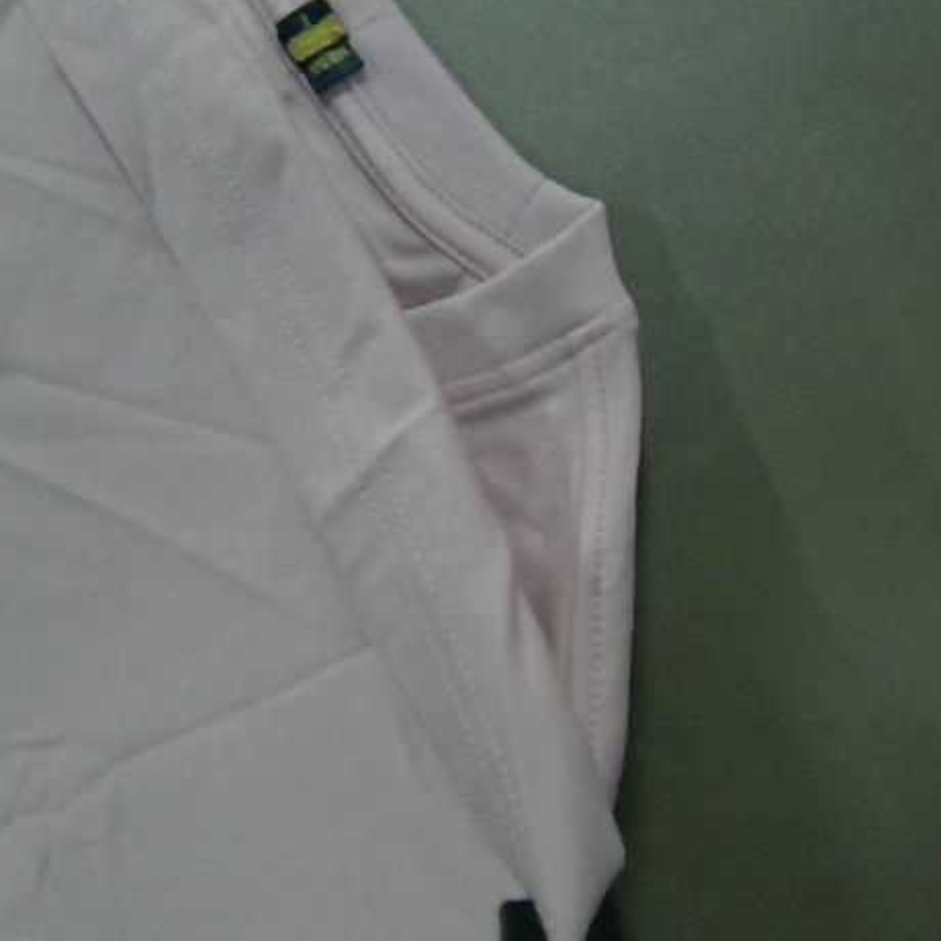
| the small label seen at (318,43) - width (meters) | 0.013 |
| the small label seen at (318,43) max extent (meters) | 0.018 |
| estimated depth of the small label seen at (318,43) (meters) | 0.190 |
